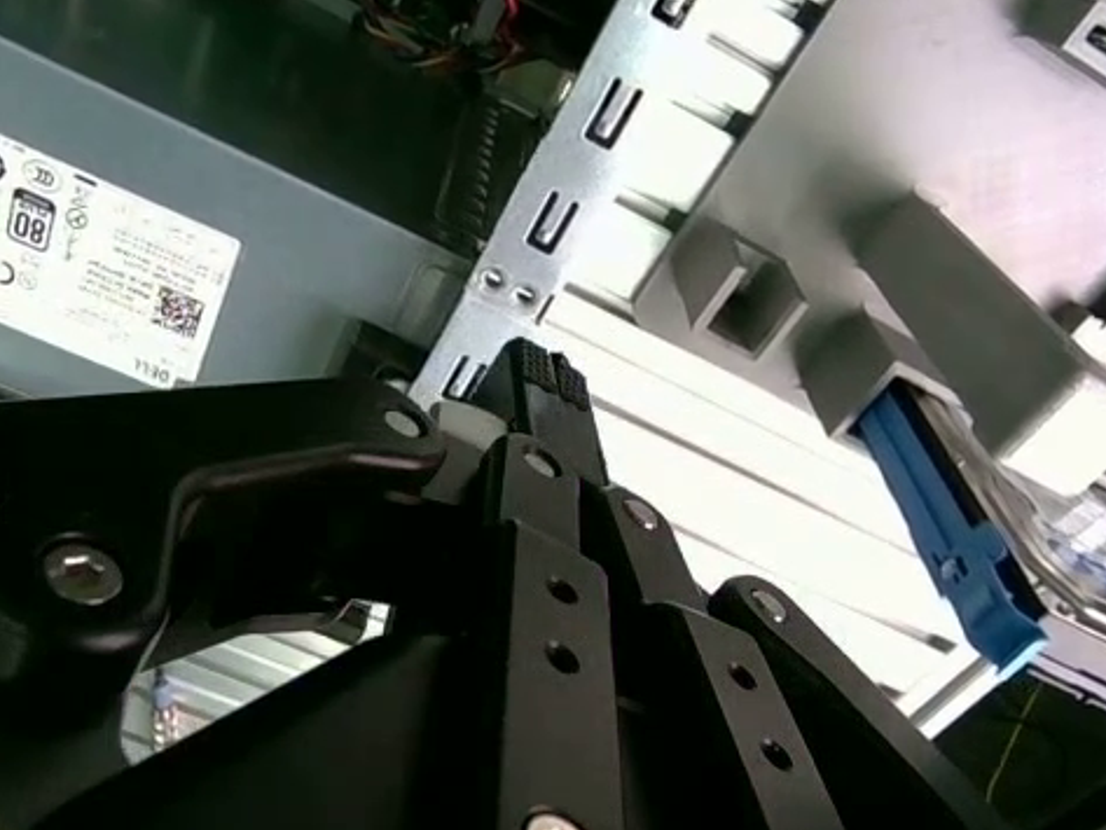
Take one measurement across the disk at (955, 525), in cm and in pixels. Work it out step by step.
Real span ≈ 2.1 cm
Edge pixels: (916, 547), (982, 511)
Span in the image = √((982 − 916)² + (547 − 511)²) = 75 px
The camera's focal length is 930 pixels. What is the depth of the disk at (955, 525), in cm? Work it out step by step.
Depth = focal length × real span / span in the image = 930 × 2.1 / 75 = 26.0 cm
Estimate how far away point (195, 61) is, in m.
0.209
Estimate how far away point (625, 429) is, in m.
0.394
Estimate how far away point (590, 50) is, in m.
0.154
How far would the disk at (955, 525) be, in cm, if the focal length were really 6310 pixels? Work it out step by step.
Depth = focal length × real span / span in the image = 6310 × 2.1 / 75 = 176.7 cm
